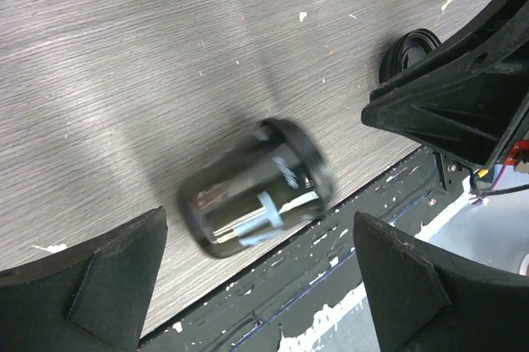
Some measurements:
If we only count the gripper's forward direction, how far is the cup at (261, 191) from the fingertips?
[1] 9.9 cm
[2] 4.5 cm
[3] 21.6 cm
2
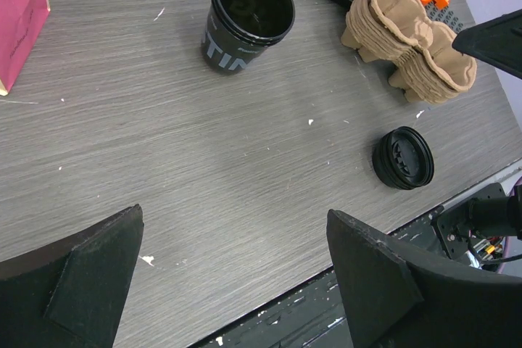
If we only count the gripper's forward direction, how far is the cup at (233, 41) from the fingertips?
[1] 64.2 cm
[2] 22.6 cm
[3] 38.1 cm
2
